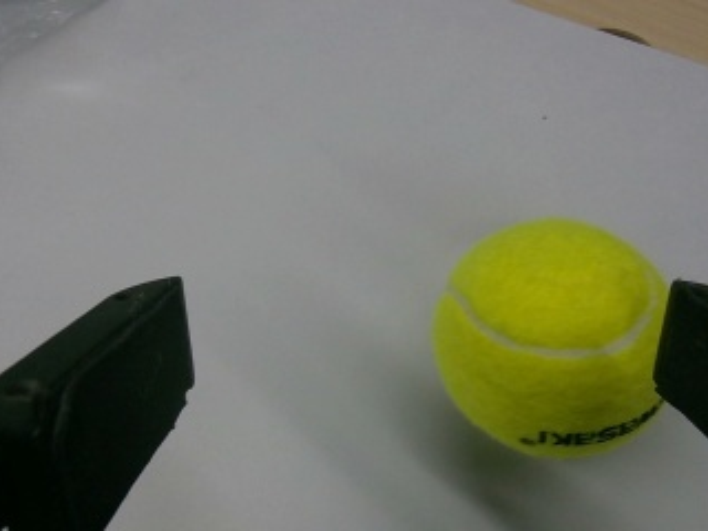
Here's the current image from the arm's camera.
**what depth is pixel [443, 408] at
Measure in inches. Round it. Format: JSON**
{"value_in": 6}

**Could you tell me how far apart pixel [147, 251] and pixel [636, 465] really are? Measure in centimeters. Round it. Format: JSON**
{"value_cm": 20}

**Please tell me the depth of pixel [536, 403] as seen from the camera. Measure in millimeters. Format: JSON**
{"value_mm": 109}

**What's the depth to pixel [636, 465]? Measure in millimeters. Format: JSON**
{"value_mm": 143}

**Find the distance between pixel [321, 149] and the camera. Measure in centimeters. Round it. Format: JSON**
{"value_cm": 23}

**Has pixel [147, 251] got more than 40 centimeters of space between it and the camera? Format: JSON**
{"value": false}

